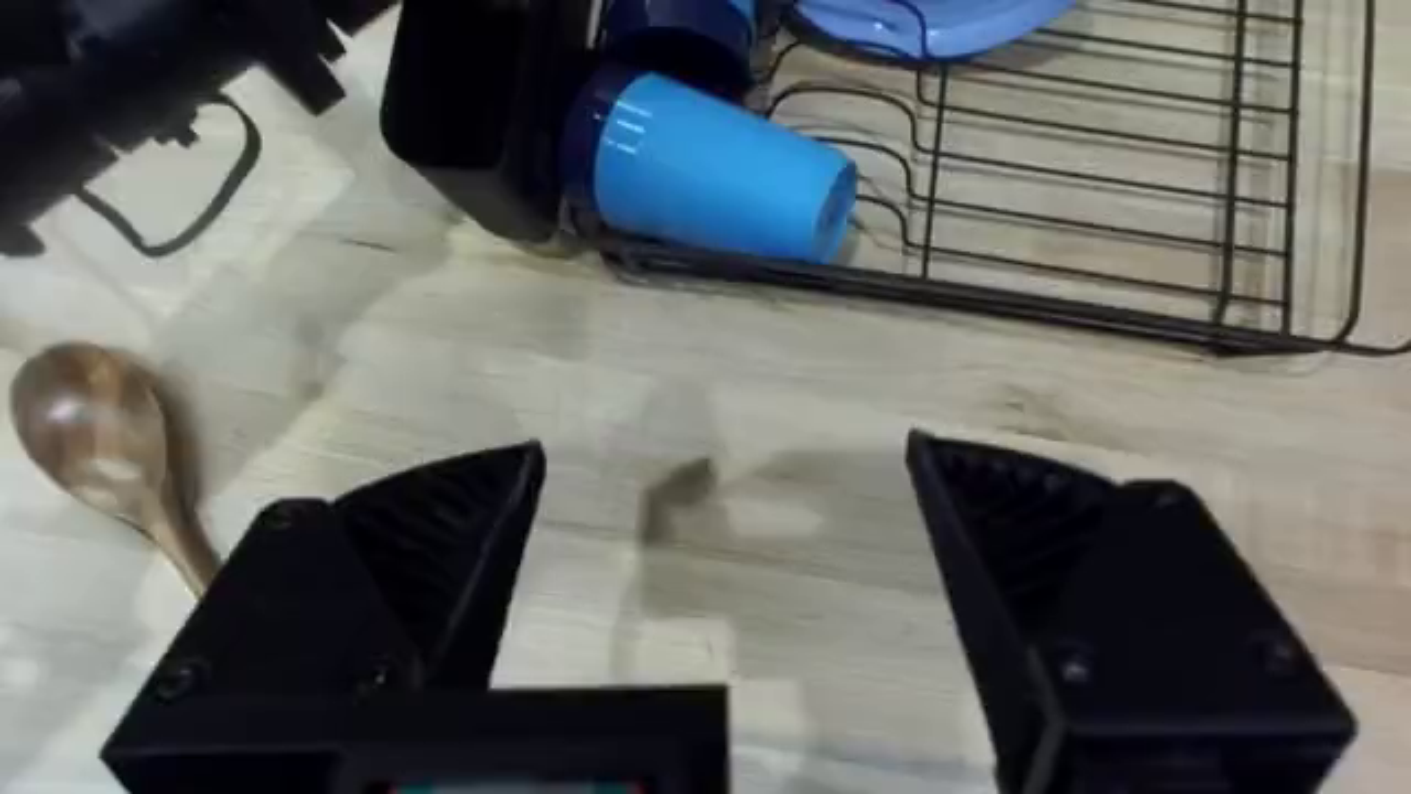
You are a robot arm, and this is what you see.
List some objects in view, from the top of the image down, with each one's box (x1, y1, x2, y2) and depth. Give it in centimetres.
- black wire dish rack: [573, 0, 1411, 355], 45.2 cm
- blue cup: [560, 66, 858, 262], 35.1 cm
- wooden spoon: [11, 344, 218, 596], 42.4 cm

